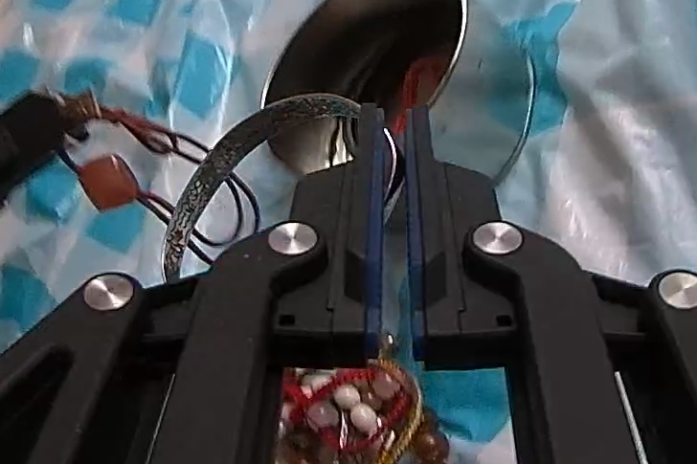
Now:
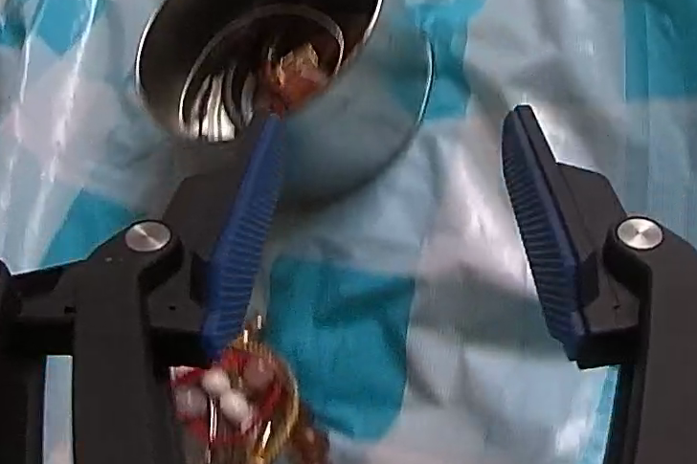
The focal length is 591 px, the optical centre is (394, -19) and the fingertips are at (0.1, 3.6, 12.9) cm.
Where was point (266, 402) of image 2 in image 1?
[392, 411]
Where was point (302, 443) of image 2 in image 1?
[422, 447]
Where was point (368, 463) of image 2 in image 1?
[479, 463]
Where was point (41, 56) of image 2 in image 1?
[184, 121]
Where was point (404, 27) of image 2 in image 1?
[498, 47]
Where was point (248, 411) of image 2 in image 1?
[376, 420]
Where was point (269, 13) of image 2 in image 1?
[380, 53]
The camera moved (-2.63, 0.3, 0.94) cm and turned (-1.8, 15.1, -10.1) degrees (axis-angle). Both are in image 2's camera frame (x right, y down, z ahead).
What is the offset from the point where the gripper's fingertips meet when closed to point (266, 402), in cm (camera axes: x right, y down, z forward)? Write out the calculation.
In image 1: (392, 411)
Lens distortion: too large to triangulate
Depth by eye ≈ 13.6 cm
Right of the camera ≈ -3.7 cm
Down from the camera ≈ 12.2 cm
Offset = (right, down, depth) − fingertips = (-3.7, 12.2, 13.6) − (0.1, 3.6, 12.9) = (-3.8, 8.6, 0.7) cm
Between the fingers? no
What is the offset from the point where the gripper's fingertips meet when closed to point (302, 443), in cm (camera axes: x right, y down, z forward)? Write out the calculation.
In image 1: (422, 447)
Lens distortion: too large to triangulate
Depth by eye ≈ 12.6 cm
Right of the camera ≈ -2.6 cm
Down from the camera ≈ 12.9 cm
Offset = (right, down, depth) − fingertips = (-2.6, 12.9, 12.6) − (0.1, 3.6, 12.9) = (-2.7, 9.3, -0.3) cm
Between the fingers? no
